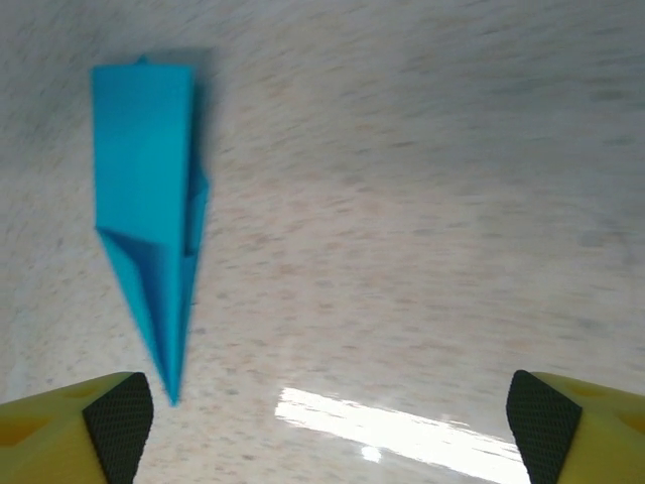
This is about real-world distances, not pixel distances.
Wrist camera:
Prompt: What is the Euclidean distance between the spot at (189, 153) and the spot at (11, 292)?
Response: 0.208m.

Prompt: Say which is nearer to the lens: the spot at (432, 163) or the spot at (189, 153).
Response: The spot at (432, 163).

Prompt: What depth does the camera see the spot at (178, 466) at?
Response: 0.240m.

